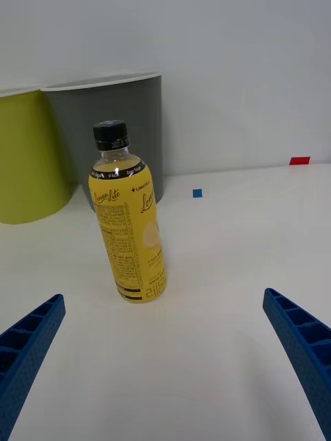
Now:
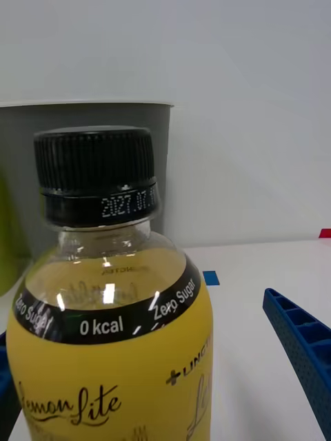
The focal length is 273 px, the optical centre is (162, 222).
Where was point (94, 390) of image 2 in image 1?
[113, 190]
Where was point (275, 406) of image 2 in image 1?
[213, 249]
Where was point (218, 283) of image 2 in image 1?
[201, 196]
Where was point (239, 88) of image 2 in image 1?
[220, 47]
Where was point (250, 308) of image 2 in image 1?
[218, 209]
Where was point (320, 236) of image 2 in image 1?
[290, 163]
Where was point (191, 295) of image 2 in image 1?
[139, 169]
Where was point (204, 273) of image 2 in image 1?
[193, 190]
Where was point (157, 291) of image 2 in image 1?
[128, 167]
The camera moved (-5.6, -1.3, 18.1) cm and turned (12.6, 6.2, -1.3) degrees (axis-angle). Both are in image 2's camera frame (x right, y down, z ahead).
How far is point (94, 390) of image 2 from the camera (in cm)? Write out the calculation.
Same point in image 1: (113, 190)
Lens distortion: small
With the camera's turn undone = (113, 190) rotated by (-12.6, -6.2, 1.3) degrees = (82, 249)
Parallax in y = 249 − 390 = -141 px
Pixels from centre = 249 − 222 = 27 px
Depth = (focal length × move down − pixels from centre × move ahead) / parallax = (273 × (-1.3) − 27 × 18.1) / (-141) = (-354.9 − 488.7) / (-141) = -843.6 / (-141) = 6.0 cm
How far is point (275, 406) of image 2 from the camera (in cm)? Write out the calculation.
Same point in image 1: (213, 249)
Lens distortion: too large to triangulate
Depth by eye ≈ 20.3 cm
